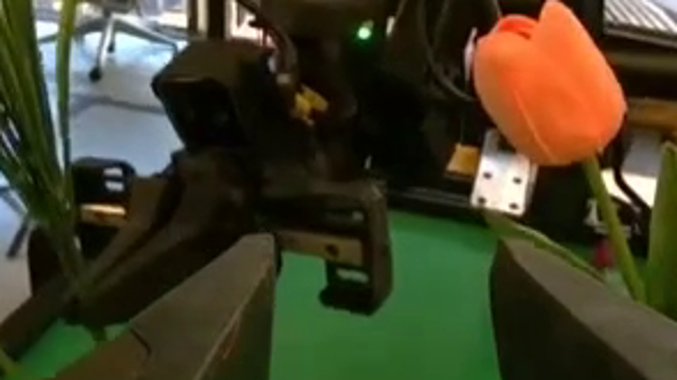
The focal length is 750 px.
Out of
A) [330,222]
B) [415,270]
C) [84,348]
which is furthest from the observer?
[415,270]

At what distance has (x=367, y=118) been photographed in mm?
401

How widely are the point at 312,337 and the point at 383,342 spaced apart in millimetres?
53

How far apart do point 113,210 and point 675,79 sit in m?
0.846

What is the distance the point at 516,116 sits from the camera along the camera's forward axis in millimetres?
210

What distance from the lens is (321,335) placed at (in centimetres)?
56.1

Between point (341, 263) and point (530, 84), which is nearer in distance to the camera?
point (530, 84)

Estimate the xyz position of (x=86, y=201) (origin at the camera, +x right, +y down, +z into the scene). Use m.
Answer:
(-0.131, 0.006, 0.383)

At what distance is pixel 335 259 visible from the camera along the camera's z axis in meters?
0.329

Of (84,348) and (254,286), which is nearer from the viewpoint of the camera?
(254,286)

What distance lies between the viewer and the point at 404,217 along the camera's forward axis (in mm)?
716

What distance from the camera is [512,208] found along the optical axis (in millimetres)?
710

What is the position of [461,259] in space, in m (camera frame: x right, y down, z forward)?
(0.108, 0.060, 0.664)

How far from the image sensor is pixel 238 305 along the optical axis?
0.259ft

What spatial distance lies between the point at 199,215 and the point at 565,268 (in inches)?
10.07

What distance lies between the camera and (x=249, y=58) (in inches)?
13.51

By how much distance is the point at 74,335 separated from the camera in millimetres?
540

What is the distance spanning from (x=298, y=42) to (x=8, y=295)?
1.829m

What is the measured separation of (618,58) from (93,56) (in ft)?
9.447

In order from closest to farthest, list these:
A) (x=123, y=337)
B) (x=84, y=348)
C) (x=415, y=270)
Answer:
1. (x=123, y=337)
2. (x=84, y=348)
3. (x=415, y=270)

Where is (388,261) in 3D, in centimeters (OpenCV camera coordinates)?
(2.2, 3.1, 33.8)

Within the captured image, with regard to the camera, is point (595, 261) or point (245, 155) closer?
point (245, 155)

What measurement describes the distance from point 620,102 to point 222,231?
7.16 inches
